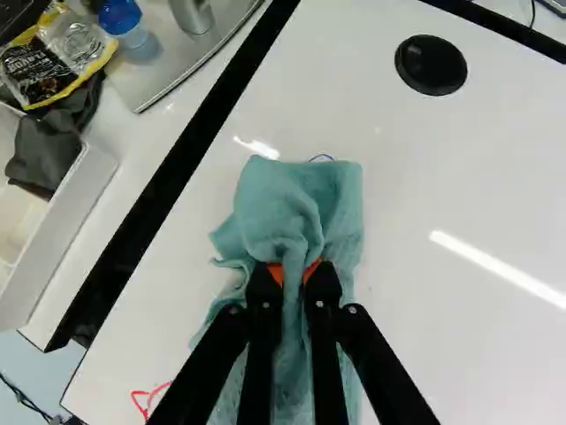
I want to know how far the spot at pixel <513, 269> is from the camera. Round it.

Seen from the camera, the spot at pixel <513, 269> lies at a depth of 21 cm.

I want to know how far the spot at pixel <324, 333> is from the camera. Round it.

Seen from the camera, the spot at pixel <324, 333> lies at a depth of 11 cm.

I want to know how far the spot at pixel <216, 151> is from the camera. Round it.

Seen from the camera, the spot at pixel <216, 151> lies at a depth of 23 cm.

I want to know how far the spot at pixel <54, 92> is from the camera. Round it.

Seen from the camera, the spot at pixel <54, 92> lies at a depth of 29 cm.

